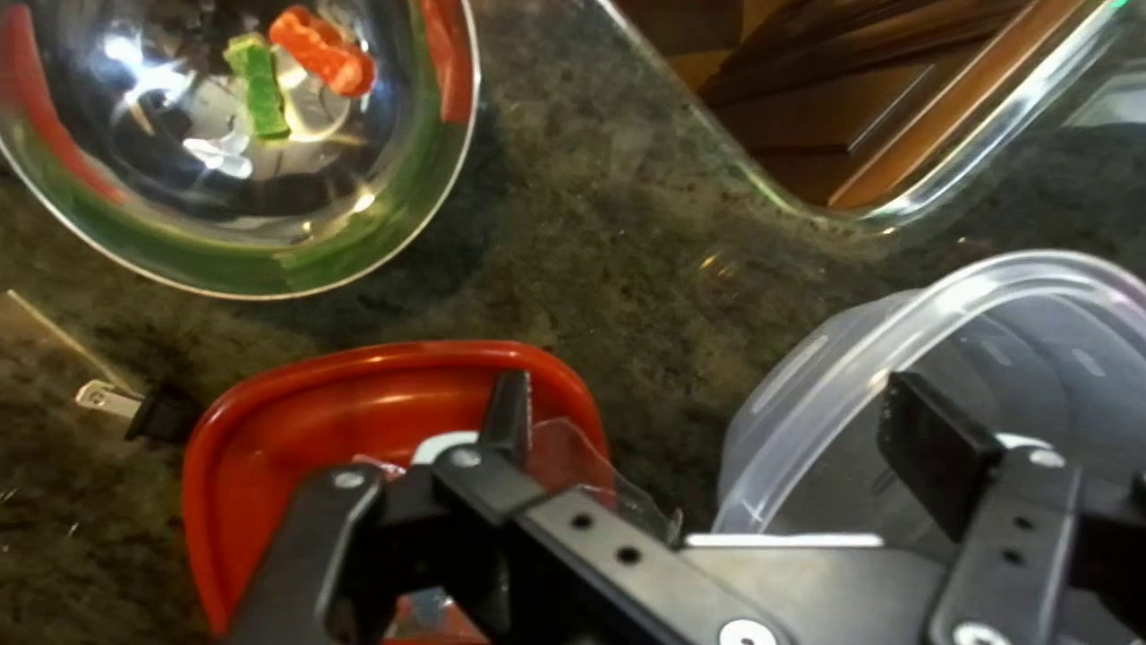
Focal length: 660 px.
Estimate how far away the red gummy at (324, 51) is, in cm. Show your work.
True size ≈ 1.6 cm
Opposite edges: (308, 72), (339, 34)
Size in the image = √((339 − 308)² + (72 − 34)²) = 49 px
Depth = focal length × true size / size in the image = 660 × 1.6 / 49 = 21.6 cm
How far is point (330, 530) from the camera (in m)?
0.10
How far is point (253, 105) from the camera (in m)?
0.21
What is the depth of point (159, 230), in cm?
17.8
